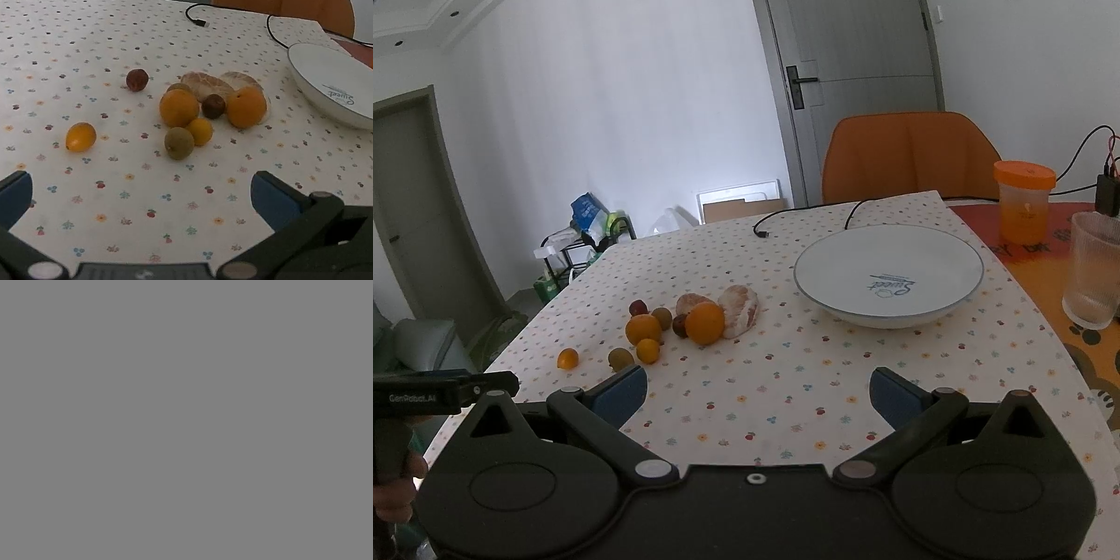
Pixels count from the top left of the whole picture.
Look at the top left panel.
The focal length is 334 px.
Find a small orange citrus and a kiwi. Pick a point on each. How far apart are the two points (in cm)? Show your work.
Small orange citrus: pixel (80, 137), depth: about 26.6 cm
Kiwi: pixel (178, 143), depth: about 27.6 cm
Gap across the image: about 8.1 cm
Depth gap = 27.6 - 26.6 = 1.0 cm
Total distance = sqrt(gap across the image^2 + depth gap^2) = sqrt(8.1^2 + 1.0^2) = 8.2 cm
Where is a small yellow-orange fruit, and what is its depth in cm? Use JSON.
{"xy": [200, 131], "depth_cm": 29.5}
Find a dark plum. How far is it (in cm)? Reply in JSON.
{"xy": [213, 106], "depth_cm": 33.4}
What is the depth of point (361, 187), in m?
0.28
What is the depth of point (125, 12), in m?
0.55
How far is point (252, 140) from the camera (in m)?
0.32
